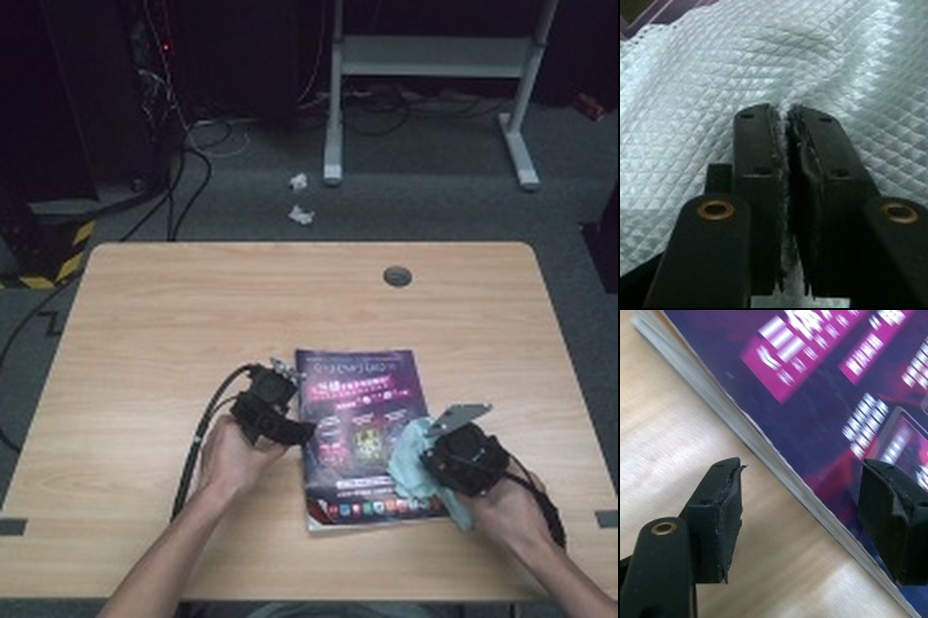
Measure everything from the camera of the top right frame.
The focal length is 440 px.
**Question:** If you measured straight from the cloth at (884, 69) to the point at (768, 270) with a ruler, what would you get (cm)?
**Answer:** Straight line: 5.9 cm.

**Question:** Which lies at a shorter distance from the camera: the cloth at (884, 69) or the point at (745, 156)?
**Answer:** It's the point at (745, 156).

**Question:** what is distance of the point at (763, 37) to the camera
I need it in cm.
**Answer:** 10.6 cm.

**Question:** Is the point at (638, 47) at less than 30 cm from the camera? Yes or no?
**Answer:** yes

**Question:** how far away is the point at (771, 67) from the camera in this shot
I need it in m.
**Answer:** Its depth is about 0.106 m.

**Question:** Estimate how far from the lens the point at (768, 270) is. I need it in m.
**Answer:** It's about 0.077 m away.

